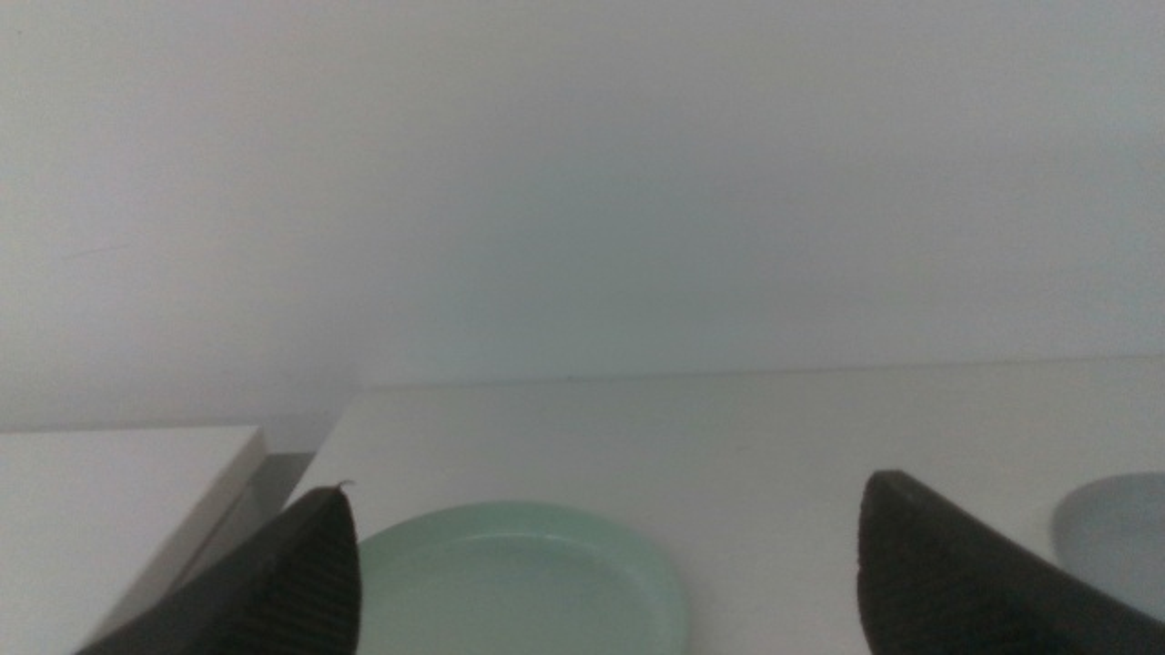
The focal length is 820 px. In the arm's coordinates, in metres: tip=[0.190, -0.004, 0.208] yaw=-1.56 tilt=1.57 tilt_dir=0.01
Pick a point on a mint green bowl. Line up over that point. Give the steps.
Mint green bowl: pixel (516, 579)
Going straight down, the gripper lands: below the image
Offset right in the image ≈ -0.046 m
Offset up in the image ≈ 0.249 m
Image right, in the arm's axes = (cos(yaw), sin(yaw)) = (cos(-1.56), sin(-1.56)) = (0.011, -1.000)
Image up, in the arm's axes = (-sin(yaw), cos(yaw)) = (1.000, 0.011)
Move = offset right * image right + offset up * image up = -0.046 * (0.011, -1.000) + 0.249 * (1.000, 0.011) = (0.248, 0.049) m
New position = tip + move = (0.190, -0.004) + (0.248, 0.049) = (0.438, 0.045) m
Length of the move = sqrt(0.248^2 + 0.049^2) = 0.253 m
Lined up before moving (within 0.02 m)? 0.253 >= 0.02, so no
